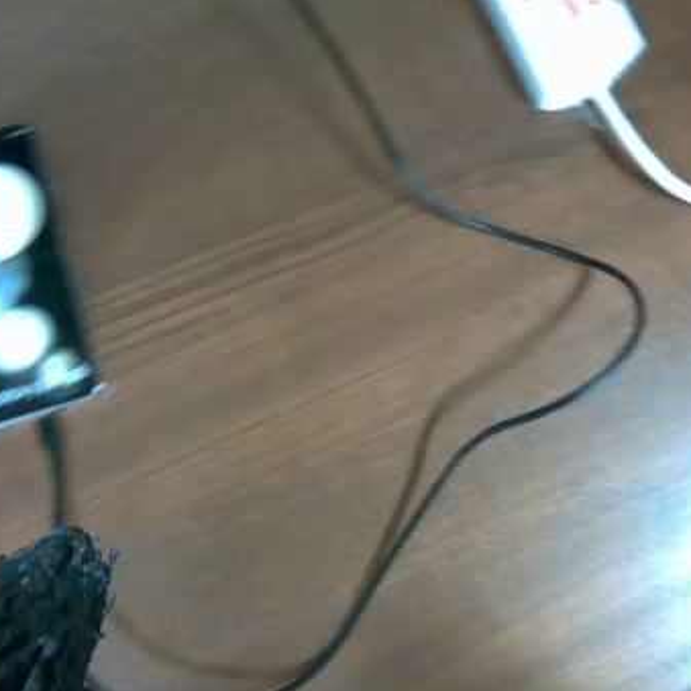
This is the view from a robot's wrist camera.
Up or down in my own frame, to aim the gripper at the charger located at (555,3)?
To aim directly at the charger located at (555,3), the end effector must shift, in its own frame, up.
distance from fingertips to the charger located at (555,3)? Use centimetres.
Distance from the claw tips to the charger located at (555,3) is estimated at 35.9 cm.
